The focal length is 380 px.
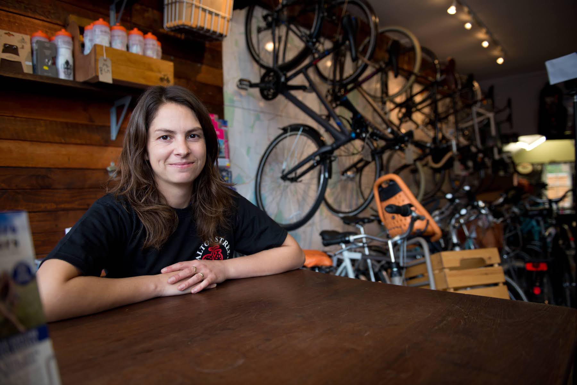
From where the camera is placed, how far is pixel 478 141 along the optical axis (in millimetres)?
5621

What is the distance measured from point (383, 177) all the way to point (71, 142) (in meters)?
1.86

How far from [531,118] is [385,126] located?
4578mm

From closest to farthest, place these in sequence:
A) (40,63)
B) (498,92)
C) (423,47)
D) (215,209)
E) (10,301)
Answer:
1. (10,301)
2. (215,209)
3. (40,63)
4. (423,47)
5. (498,92)

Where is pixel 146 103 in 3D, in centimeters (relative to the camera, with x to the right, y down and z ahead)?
(-46, -29, 123)

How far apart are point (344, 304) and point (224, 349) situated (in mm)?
316

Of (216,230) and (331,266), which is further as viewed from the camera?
(331,266)

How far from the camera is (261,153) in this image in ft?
10.1

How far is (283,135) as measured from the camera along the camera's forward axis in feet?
9.75

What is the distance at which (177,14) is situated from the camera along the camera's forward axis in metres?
2.09

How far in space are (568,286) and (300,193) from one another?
2174 mm

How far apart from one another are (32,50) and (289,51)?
2217 mm

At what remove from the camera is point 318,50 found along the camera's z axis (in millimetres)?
2723

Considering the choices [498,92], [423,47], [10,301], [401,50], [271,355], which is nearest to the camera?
[10,301]

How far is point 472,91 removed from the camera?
5.42 metres

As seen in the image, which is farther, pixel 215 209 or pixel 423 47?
pixel 423 47

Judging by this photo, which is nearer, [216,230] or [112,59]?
[216,230]

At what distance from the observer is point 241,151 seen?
2906 millimetres

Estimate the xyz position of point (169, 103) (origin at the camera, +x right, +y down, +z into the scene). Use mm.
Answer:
(-383, -287, 1232)

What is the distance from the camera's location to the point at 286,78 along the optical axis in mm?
2855

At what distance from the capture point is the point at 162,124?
1.21 metres

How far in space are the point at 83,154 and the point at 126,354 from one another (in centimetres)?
169

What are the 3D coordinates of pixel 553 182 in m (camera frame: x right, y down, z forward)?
(5.30, -0.21, 7.64)
